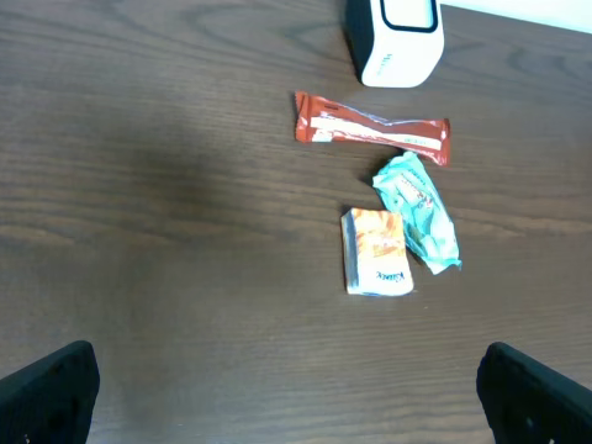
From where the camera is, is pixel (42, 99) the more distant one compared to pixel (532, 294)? no
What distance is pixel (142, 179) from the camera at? Its depth is about 33.5 cm.
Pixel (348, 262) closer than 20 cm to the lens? no
